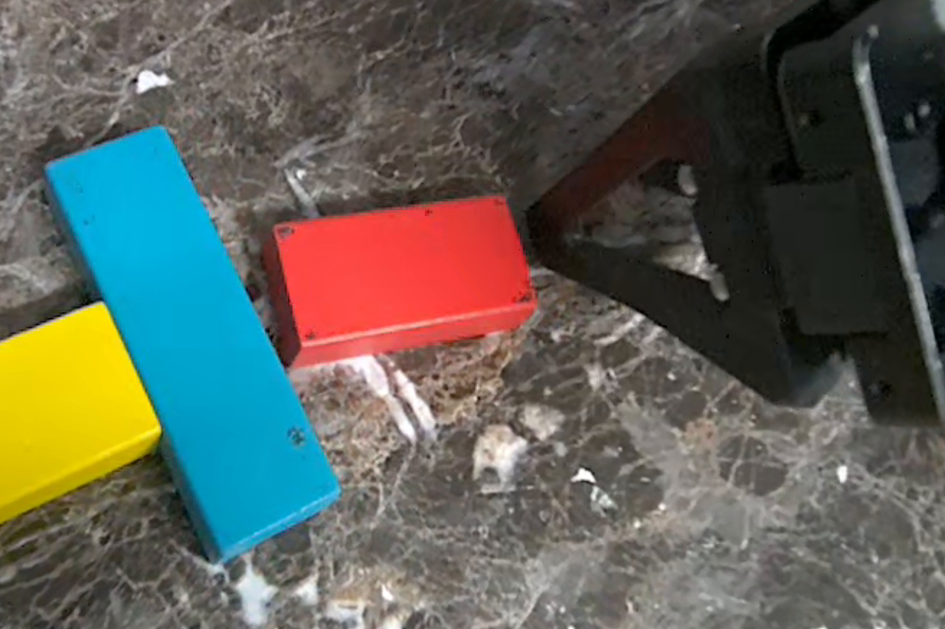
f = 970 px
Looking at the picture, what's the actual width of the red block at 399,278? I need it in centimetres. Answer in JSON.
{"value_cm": 3.1}
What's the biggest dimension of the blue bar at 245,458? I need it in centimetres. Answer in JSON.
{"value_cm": 9.0}
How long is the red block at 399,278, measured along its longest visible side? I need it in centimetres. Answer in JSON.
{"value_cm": 6.3}
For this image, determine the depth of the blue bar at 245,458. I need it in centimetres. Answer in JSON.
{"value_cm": 20.3}
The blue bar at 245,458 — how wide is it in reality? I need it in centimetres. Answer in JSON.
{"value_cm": 2.8}
